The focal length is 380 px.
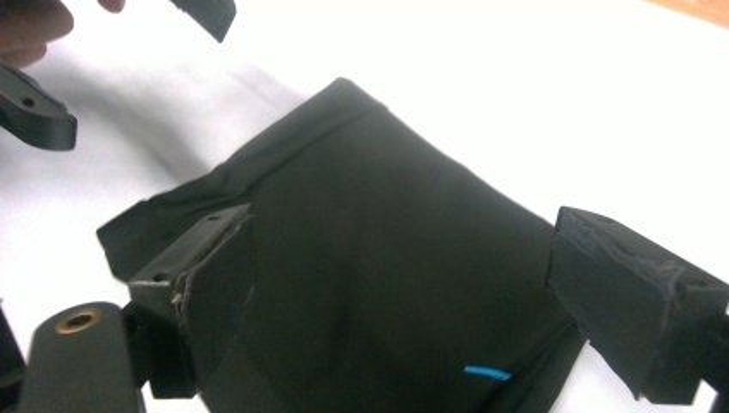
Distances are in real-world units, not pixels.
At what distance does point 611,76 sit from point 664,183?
9.7 cm

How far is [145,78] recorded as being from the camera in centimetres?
29.9

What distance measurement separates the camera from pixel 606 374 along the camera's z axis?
16.6cm

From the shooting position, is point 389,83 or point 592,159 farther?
point 389,83

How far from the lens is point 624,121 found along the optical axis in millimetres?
246

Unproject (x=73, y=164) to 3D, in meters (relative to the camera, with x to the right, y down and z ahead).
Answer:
(-0.198, -0.028, 0.253)

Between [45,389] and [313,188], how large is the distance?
0.588 feet

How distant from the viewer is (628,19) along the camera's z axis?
31.5 cm

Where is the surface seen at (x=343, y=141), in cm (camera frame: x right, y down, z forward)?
(-1.4, -4.2, 24.6)

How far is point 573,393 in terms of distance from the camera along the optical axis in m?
0.163

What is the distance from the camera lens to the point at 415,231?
0.207 m

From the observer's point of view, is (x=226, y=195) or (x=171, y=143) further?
(x=171, y=143)

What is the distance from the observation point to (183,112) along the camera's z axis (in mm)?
274

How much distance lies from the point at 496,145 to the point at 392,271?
112 mm

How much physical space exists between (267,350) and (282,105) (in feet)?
0.557

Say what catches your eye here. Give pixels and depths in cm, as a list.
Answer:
- cloth (387,258): 19.8 cm

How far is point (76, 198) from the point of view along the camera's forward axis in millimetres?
237

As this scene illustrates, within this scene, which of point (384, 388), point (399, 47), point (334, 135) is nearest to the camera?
point (384, 388)
